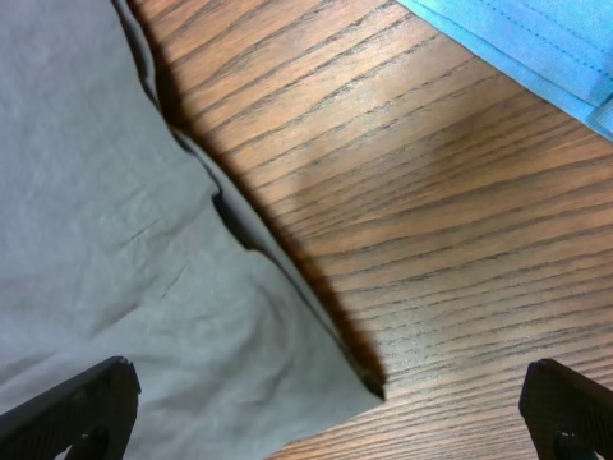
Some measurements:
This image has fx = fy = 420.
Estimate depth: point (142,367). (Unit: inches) In camera coordinates, point (142,367) has a depth of 9 inches.
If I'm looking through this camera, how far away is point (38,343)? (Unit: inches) Point (38,343) has a depth from the camera of 9 inches.
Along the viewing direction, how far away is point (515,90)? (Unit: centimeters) In this image, the depth of point (515,90) is roughly 14 centimeters.
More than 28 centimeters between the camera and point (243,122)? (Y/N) N
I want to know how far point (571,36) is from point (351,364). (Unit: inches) As the crow flies, point (571,36) to point (351,364) is 6 inches.
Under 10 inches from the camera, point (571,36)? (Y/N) Y
